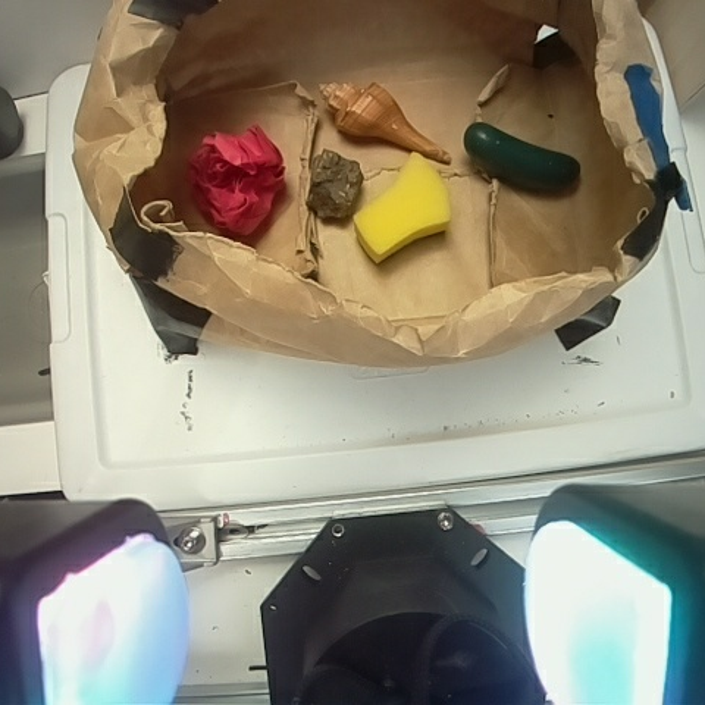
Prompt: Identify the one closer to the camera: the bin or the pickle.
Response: bin

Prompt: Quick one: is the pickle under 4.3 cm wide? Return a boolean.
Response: true

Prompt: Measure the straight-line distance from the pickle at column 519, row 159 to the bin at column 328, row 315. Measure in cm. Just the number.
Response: 18.0

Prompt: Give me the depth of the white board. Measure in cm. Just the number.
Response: 28.0

